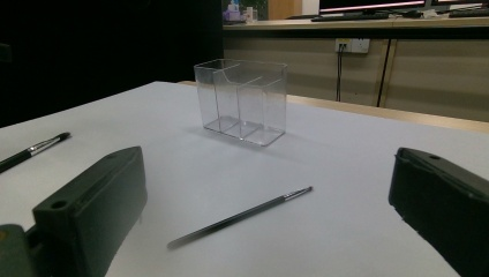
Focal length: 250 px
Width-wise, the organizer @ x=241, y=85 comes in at 13 centimetres.
